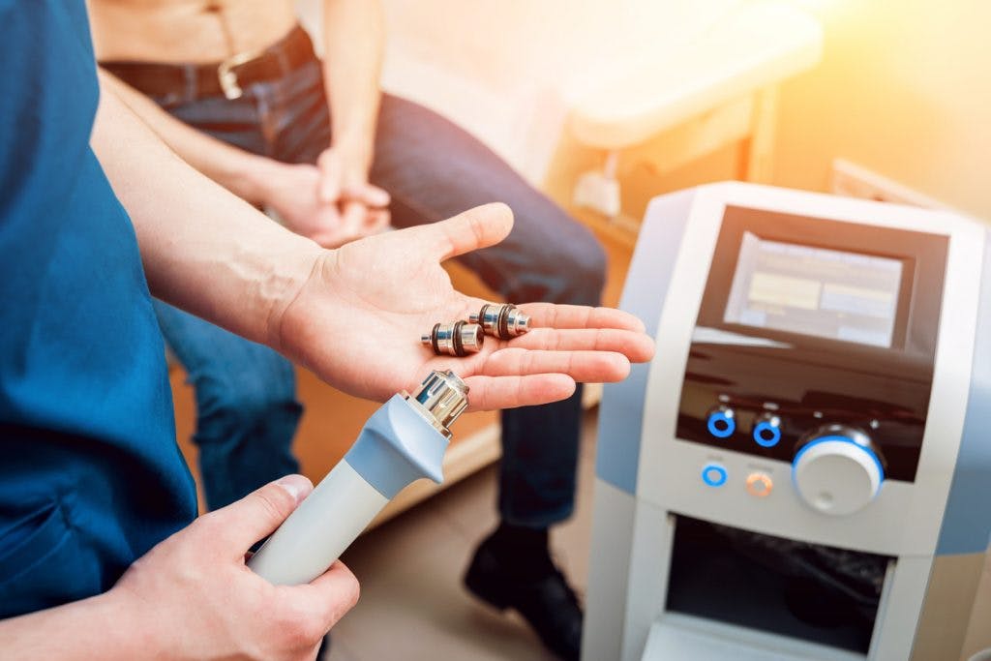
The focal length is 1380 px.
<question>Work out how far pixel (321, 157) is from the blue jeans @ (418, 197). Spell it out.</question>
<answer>nine centimetres</answer>
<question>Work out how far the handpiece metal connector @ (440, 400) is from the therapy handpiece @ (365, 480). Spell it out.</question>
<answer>six centimetres</answer>
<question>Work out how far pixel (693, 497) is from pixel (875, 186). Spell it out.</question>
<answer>fifty centimetres</answer>
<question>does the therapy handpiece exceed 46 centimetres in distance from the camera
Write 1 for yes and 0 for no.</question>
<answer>1</answer>
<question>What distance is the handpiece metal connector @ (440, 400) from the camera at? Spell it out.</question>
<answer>seventy-one centimetres</answer>
